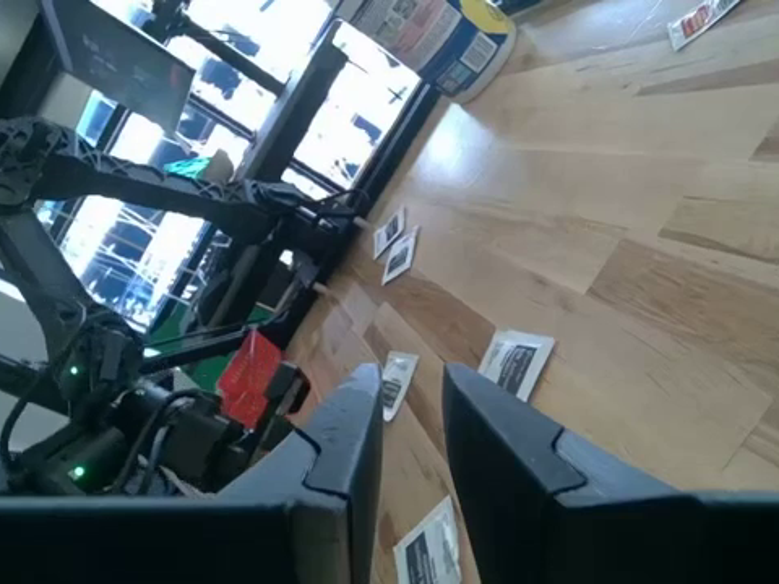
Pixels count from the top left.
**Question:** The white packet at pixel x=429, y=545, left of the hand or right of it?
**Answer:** right

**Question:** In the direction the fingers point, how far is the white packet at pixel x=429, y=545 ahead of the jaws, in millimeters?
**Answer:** 141 millimeters

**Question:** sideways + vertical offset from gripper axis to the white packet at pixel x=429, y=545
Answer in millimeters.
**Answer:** 26 millimeters to the right, 191 millimeters down

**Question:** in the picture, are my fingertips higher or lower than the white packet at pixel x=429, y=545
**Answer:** higher

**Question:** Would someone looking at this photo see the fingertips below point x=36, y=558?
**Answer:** no

